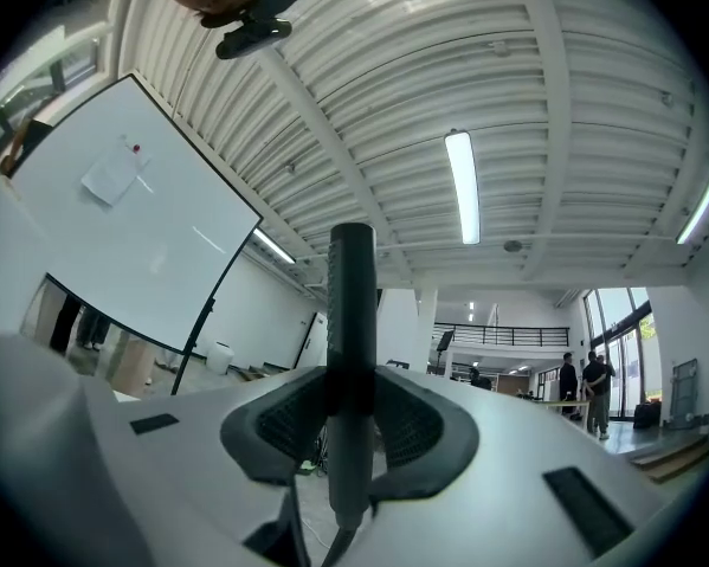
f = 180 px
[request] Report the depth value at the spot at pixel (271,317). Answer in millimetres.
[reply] 4524 mm or so.
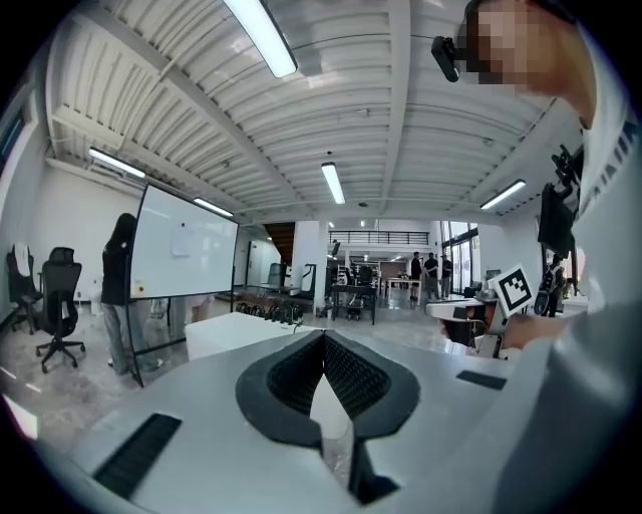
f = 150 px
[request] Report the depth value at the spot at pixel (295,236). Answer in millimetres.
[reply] 4648 mm or so.
